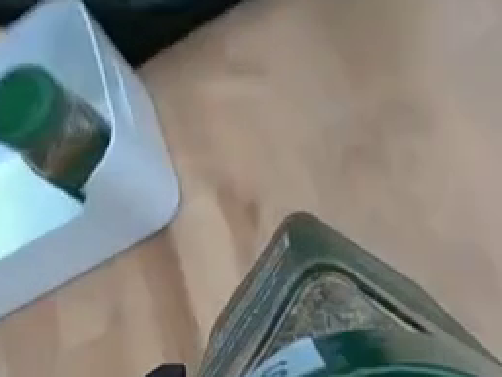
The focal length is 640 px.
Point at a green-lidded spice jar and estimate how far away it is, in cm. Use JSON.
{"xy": [41, 120], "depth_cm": 31.3}
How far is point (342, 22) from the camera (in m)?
0.40
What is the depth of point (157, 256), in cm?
39.6
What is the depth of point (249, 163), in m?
0.39
